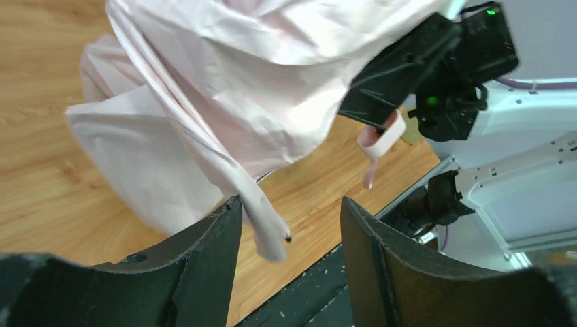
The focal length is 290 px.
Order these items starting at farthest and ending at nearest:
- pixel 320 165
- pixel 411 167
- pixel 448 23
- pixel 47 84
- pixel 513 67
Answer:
pixel 411 167, pixel 320 165, pixel 47 84, pixel 513 67, pixel 448 23

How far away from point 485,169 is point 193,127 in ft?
1.673

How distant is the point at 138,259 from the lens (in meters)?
0.072

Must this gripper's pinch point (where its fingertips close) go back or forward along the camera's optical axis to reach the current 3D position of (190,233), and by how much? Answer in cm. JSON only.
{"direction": "back", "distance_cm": 5.5}

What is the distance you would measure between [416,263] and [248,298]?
40.7 centimetres

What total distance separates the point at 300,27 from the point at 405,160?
651 millimetres

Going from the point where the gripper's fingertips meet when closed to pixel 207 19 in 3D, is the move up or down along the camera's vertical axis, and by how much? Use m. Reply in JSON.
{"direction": "up", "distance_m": 0.092}

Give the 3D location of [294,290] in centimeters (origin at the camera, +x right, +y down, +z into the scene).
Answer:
(0.2, 19.7, 46.5)

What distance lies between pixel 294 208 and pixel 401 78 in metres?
0.331

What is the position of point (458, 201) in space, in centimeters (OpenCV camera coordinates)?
(29.4, 6.4, 52.2)

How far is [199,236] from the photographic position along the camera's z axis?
0.091 meters

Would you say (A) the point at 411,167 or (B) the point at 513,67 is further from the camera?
(A) the point at 411,167

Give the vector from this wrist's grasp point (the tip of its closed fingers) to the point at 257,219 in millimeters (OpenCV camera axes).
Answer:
(-17, 9, 1)

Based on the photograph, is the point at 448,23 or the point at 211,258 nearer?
the point at 211,258

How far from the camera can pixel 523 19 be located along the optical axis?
0.625 metres

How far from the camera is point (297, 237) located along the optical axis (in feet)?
1.668

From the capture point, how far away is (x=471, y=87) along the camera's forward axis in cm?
32.8

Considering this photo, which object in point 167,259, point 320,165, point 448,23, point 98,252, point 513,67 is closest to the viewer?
point 167,259

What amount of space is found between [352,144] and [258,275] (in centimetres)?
36.3

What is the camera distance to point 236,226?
128 mm

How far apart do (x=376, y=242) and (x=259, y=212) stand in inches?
2.92

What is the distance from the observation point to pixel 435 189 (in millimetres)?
561

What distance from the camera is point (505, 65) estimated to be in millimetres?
284

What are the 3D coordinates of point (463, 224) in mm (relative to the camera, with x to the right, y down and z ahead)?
(432, 148, 745)

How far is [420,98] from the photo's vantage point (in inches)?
14.41

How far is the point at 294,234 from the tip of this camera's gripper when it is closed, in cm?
37.3

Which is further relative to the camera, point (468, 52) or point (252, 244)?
point (252, 244)
